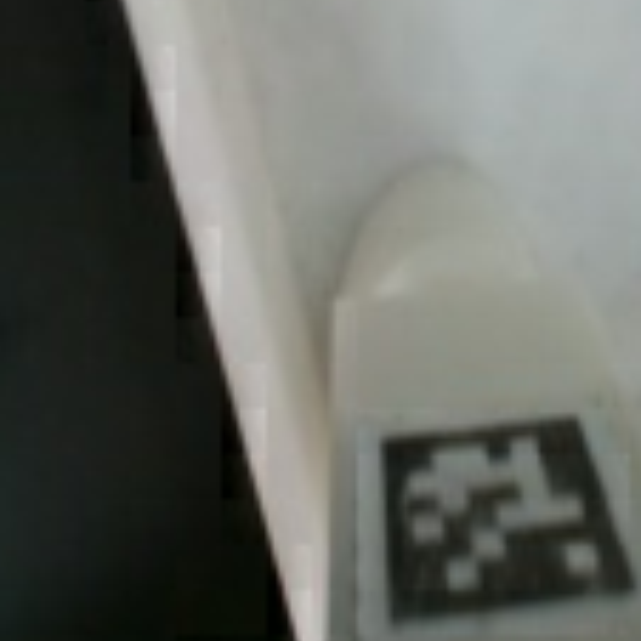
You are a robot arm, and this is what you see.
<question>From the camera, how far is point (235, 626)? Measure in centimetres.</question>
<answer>Estimated at 15.8 centimetres.</answer>
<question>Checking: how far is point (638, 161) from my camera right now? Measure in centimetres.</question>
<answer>Its depth is about 13.8 centimetres.</answer>
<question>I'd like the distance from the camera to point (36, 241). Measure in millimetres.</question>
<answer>Somewhere near 147 millimetres.</answer>
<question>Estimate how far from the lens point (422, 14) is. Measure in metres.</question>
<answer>It's about 0.136 metres away.</answer>
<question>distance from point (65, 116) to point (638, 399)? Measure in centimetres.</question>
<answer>The distance is about 9.5 centimetres.</answer>
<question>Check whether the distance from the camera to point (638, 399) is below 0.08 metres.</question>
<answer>no</answer>
